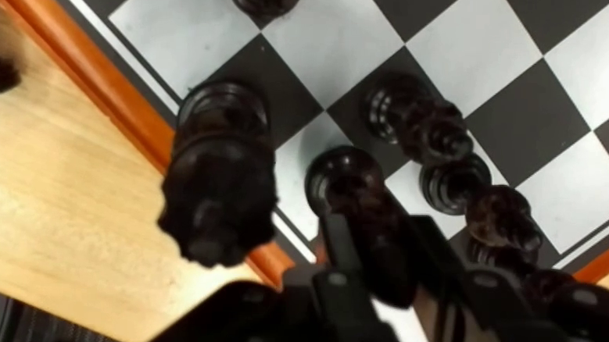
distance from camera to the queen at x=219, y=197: 0.119 metres.
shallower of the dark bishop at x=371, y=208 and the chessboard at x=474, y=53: The dark bishop.
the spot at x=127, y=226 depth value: 0.254 metres.
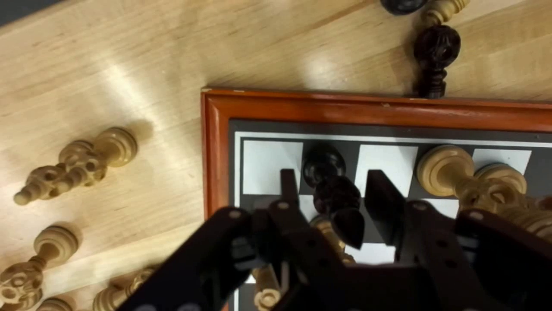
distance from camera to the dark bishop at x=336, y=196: 0.163 metres.
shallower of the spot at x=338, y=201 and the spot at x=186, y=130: The spot at x=338, y=201.
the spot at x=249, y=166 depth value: 0.220 metres.
